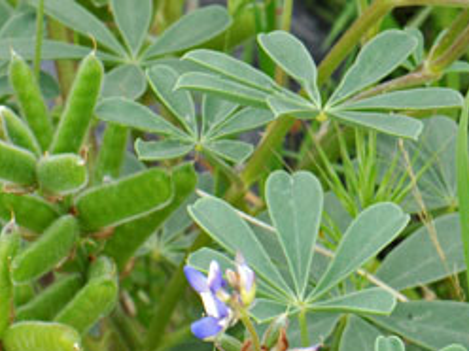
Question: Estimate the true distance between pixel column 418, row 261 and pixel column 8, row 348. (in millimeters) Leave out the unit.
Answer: 159

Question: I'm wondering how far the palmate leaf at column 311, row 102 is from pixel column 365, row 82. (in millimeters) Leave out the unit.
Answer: 22

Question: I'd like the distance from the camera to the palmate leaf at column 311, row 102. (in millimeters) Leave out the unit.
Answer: 673

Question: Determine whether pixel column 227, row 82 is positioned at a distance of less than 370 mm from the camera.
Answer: nope

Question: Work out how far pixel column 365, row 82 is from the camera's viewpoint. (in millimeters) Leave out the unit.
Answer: 683

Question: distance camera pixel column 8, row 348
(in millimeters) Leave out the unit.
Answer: 656

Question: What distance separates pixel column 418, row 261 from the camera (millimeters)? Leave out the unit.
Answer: 742

